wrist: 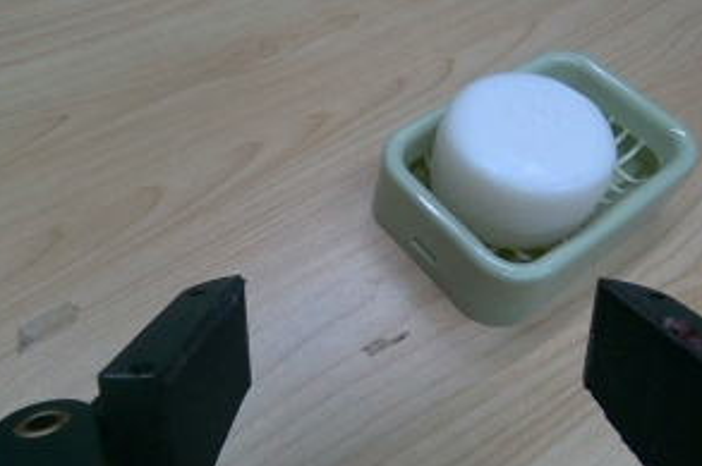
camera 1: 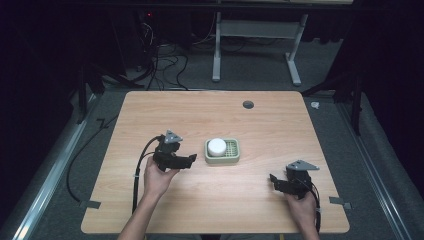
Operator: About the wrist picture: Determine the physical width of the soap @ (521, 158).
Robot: about 6.6 centimetres
